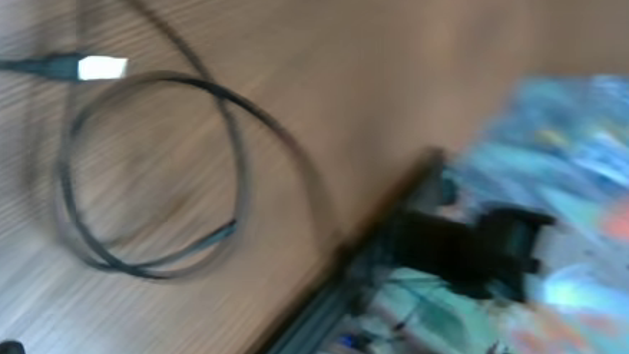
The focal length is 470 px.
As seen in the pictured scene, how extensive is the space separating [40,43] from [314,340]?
1.116ft

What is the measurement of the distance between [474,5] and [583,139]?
45.4 centimetres

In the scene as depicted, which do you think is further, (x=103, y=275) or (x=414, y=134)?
(x=414, y=134)

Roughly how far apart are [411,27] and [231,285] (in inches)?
13.82

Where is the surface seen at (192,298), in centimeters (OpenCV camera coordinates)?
(-9.1, 9.1, 33.6)

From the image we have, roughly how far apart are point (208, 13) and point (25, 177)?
0.162 m

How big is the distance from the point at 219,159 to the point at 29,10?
0.510 ft

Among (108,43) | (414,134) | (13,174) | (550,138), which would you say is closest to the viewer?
(13,174)

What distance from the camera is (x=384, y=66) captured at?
505 millimetres

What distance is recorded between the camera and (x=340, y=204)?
0.475 meters

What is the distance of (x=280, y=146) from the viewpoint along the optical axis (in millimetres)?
393

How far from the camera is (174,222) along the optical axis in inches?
12.41

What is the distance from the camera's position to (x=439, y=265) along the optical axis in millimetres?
447

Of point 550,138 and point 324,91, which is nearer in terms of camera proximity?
point 324,91

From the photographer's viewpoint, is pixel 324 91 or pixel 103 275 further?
pixel 324 91

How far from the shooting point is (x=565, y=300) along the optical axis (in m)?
0.393

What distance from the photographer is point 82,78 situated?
0.253m

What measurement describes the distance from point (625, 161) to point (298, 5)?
82.0cm

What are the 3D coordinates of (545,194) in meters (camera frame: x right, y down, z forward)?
(0.497, 0.040, 1.070)

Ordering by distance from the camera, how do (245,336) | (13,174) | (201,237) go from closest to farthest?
(13,174) < (201,237) < (245,336)

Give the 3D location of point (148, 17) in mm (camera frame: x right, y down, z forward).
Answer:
(-102, -98, 281)

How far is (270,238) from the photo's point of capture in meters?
0.397

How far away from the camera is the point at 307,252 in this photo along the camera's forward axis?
0.442 m
